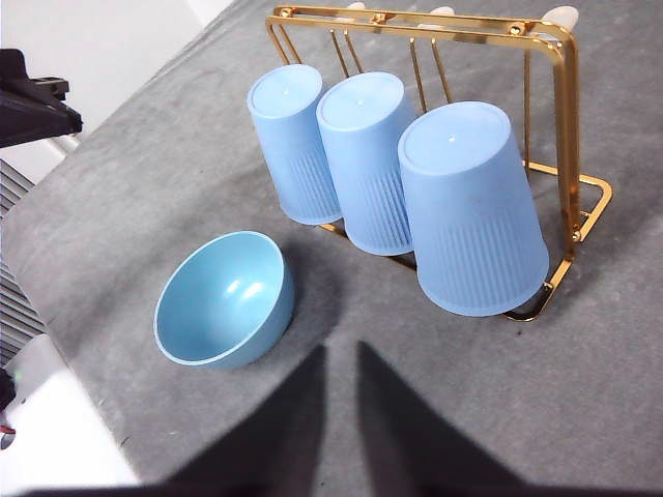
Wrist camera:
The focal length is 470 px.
Could you estimate how far the bowl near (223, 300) is from the fingertips of the gripper? No need to be exact.
Approximately 32 centimeters.
